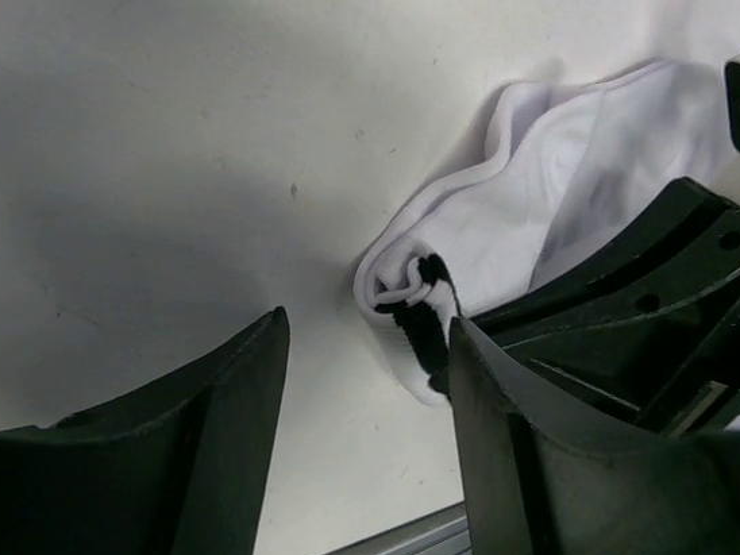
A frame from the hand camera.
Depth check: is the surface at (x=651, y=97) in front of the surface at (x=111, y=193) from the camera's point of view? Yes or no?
No.

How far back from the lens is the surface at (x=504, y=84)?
17.3 cm.

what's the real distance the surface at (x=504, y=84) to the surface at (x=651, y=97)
10.4 cm.

